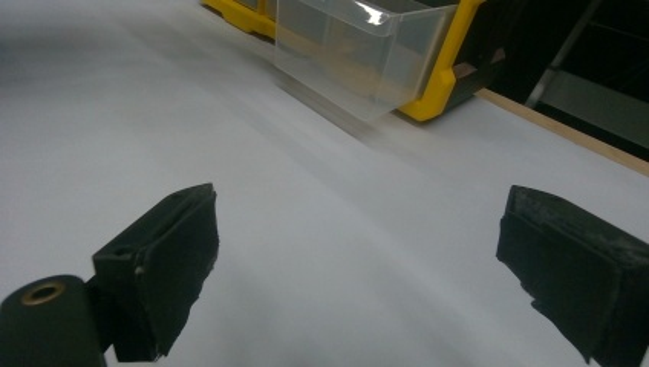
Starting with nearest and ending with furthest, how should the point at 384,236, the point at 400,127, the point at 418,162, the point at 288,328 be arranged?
the point at 288,328, the point at 384,236, the point at 418,162, the point at 400,127

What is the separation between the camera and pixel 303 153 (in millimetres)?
251

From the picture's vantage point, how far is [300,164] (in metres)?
0.24

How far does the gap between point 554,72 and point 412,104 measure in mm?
1475

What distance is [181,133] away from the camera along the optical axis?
0.801 ft

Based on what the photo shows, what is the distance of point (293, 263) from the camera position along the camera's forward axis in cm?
17.6

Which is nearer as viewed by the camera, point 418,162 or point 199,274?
point 199,274

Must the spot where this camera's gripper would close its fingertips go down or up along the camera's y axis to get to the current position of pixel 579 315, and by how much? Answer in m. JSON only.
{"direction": "down", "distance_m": 0.020}

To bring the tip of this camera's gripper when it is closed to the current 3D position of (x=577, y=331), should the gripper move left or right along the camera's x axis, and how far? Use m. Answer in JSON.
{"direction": "right", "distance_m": 0.042}

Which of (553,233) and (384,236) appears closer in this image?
(553,233)

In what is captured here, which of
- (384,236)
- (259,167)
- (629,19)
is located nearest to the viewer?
(384,236)

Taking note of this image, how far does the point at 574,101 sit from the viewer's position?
4.589 feet

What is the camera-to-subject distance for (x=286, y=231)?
19.2 centimetres

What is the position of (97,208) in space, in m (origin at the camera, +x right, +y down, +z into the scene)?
(-0.124, 0.014, 0.181)

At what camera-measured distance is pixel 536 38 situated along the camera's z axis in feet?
4.54

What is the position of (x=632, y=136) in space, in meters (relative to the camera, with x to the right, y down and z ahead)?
(1.238, -0.184, 1.325)

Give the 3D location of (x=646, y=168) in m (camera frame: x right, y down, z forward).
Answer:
(0.333, -0.014, 0.341)

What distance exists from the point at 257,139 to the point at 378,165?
0.310 feet

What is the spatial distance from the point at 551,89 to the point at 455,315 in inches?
64.32

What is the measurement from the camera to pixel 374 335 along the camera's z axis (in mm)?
154

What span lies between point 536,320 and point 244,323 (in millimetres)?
151

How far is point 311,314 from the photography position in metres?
0.16

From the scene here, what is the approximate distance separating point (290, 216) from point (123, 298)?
0.14m

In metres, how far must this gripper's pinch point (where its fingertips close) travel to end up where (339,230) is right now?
0.09

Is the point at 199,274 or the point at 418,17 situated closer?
the point at 199,274

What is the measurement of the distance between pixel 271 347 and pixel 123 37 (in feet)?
1.20

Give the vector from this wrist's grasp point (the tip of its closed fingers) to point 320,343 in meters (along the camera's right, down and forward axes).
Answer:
(-0.010, 0.065, 0.034)
